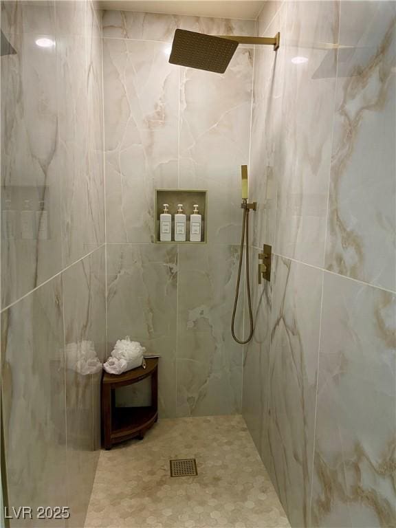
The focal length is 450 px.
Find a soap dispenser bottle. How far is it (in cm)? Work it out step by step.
Pixel: (180, 225)
Edge pixels: (179, 203), (180, 241)
Apparent size = √((180 − 179)² + (241 − 203)²) = 38 px
Physical size ≈ 22.2 cm
Depth = focal length × physical size / apparent size = 450 × 22.2 / 38 = 262.9 cm
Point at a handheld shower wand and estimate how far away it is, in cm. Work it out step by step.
Pixel: (246, 234)
Edge pixels: (242, 344), (246, 165)
Apparent size = √((246 − 242)² + (344 − 165)²) = 179 px
Physical size ≈ 100.9 cm
Depth = focal length × physical size / apparent size = 450 × 100.9 / 179 = 253.7 cm
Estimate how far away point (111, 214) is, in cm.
259.1
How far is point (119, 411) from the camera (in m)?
2.69
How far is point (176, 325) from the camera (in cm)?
272.3
